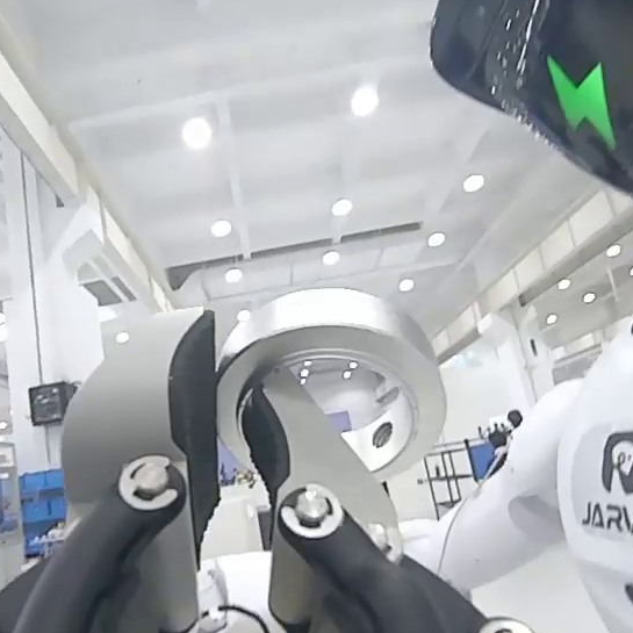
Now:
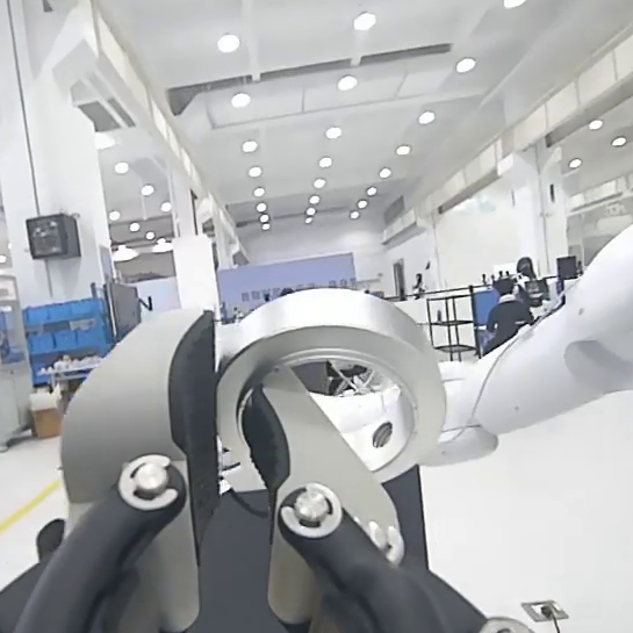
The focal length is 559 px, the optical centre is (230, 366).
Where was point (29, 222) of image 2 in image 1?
[32, 390]
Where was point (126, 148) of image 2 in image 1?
[127, 319]
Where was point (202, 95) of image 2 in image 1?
[198, 273]
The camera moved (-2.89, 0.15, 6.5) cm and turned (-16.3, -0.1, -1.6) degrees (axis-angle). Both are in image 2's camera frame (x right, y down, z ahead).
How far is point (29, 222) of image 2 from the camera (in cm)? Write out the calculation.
Same point in image 1: (32, 390)
Lens distortion: small
Without the rotation = (32, 390) rotated by (16.3, 0.1, 1.6) degrees = (29, 223)
Disparity in y = 223 - 222 = 1 px, too small to triangulate
Depth: about 559.6 cm
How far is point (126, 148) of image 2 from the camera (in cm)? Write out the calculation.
Same point in image 1: (127, 319)
Lens distortion: small
Without the rotation = (127, 319) rotated by (16.3, 0.1, 1.6) degrees = (125, 147)
Disparity in x = 125 - 126 = -1 px, too small to triangulate
Depth: about 753.9 cm
